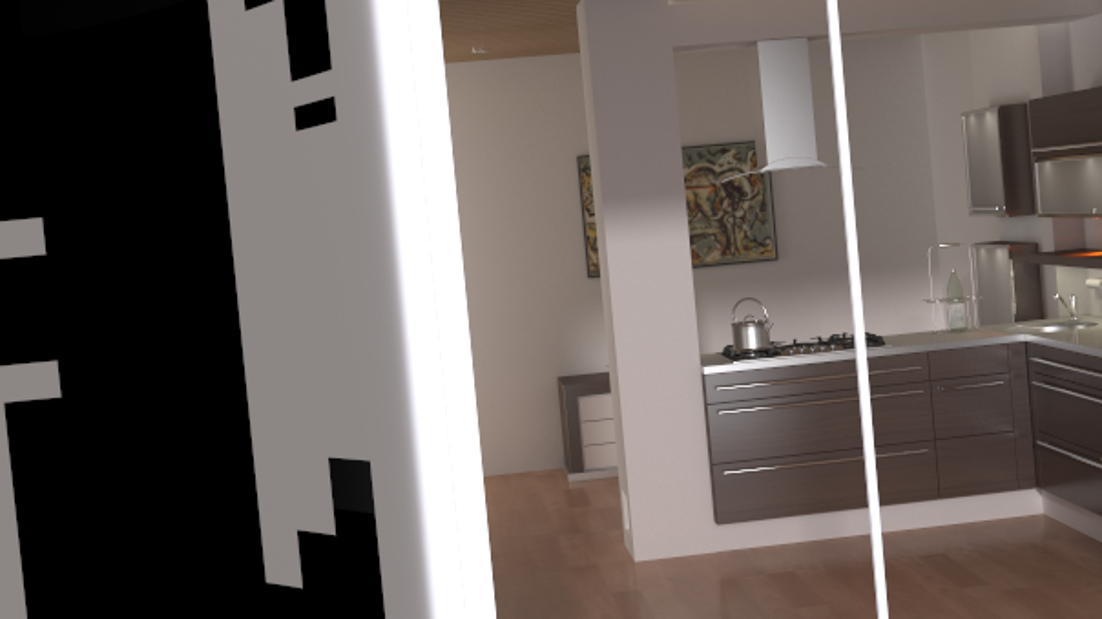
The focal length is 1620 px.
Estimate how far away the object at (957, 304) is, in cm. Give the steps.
Opposite edges: (954, 271), (957, 330)
True size ≈ 30.2 cm
Size in the image = √((957 − 954)² + (330 − 271)²) = 59 px
Distance = focal length × true size / size in the image = 1620 × 30.2 / 59 = 829.2 cm
